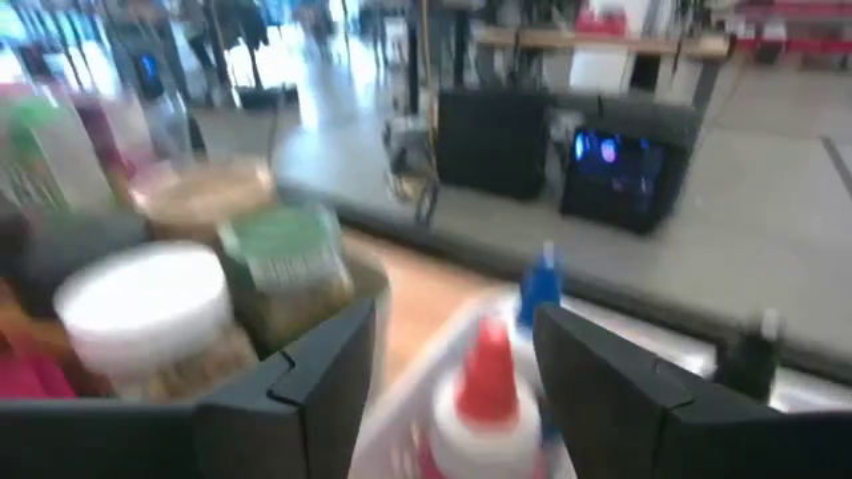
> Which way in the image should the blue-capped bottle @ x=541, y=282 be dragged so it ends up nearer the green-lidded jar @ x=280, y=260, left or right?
Left.
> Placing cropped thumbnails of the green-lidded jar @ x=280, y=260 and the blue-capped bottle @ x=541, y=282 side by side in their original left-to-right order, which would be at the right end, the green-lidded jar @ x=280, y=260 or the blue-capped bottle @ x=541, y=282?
The blue-capped bottle.
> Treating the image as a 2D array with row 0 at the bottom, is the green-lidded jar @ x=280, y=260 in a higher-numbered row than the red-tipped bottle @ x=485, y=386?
Yes.
